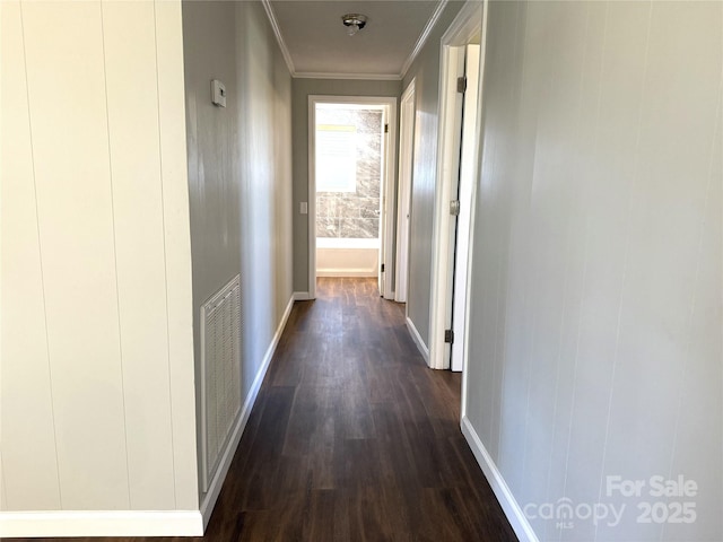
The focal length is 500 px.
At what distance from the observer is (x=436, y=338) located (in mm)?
3379

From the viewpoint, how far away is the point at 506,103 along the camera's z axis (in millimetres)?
1927

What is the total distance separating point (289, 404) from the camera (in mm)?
2805

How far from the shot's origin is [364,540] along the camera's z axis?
1.73m

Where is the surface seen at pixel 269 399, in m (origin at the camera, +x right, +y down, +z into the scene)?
(-0.53, 0.74, 2.87)

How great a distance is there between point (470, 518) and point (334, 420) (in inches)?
37.6

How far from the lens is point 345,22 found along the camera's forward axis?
3.37 meters

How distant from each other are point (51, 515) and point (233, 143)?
1.57m

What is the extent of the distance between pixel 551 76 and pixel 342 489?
5.59 ft

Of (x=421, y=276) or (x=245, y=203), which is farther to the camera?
(x=421, y=276)

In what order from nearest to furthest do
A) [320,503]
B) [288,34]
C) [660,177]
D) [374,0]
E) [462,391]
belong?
[660,177], [320,503], [462,391], [374,0], [288,34]

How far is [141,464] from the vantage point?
1.71 meters

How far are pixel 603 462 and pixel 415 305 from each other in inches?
114

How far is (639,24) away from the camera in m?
1.10

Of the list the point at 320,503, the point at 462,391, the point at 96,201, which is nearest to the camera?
the point at 96,201

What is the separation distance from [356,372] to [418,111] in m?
2.13

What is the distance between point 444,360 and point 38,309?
8.10 feet

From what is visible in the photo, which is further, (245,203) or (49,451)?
(245,203)

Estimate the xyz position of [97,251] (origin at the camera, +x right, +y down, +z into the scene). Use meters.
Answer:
(-0.83, -0.06, 1.57)

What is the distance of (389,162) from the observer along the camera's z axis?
534 centimetres

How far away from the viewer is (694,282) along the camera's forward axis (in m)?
0.93

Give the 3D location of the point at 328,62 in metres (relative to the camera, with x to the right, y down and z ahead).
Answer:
(-0.31, -1.94, 4.62)

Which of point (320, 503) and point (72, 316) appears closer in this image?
point (72, 316)
